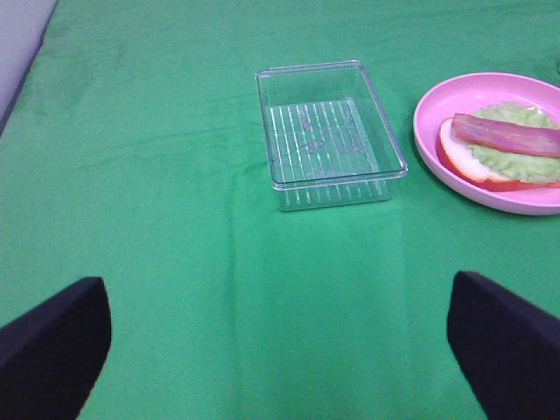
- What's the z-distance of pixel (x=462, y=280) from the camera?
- The estimated depth of pixel (x=462, y=280) from the camera is 11.4 centimetres.
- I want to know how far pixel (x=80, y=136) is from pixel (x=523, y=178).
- Between pixel (x=80, y=136) and pixel (x=523, y=178), the distance is 49.7 centimetres.
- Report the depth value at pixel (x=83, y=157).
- Pixel (x=83, y=157) has a depth from the camera of 50.5 centimetres.
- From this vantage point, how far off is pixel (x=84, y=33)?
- In this image, the depth of pixel (x=84, y=33) is roughly 68.1 centimetres.
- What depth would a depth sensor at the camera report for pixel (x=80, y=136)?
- The distance from the camera to pixel (x=80, y=136) is 52.9 centimetres.
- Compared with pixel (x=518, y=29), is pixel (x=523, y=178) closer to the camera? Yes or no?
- Yes
